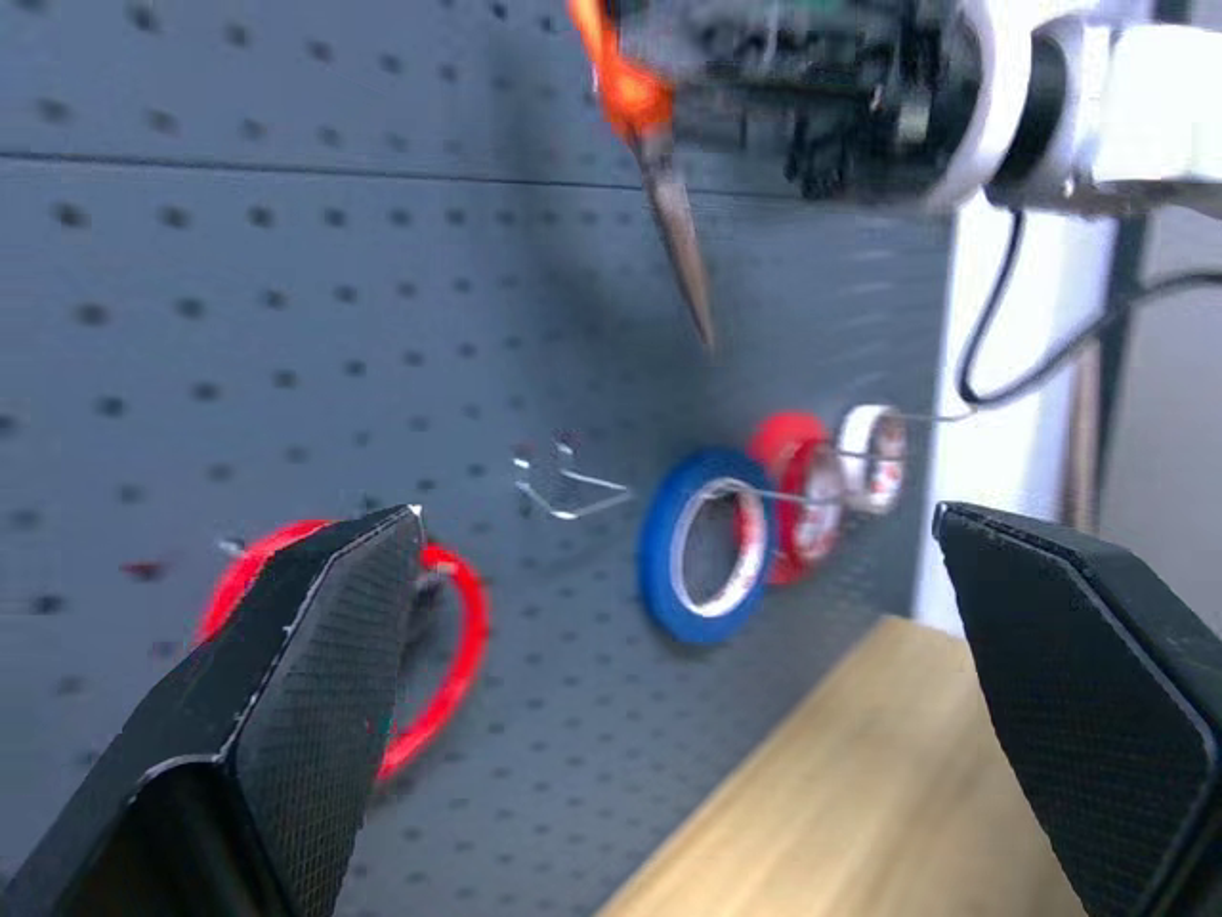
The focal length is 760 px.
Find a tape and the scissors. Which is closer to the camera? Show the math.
Tape: at (707, 476), depth ≈ 40.3 cm
Scissors: at (638, 100), depth ≈ 21.6 cm
Compare the depths: 21.6 < 40.3
Closer: scissors
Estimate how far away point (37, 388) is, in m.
0.189
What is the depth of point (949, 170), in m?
0.233
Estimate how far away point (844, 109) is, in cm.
22.3
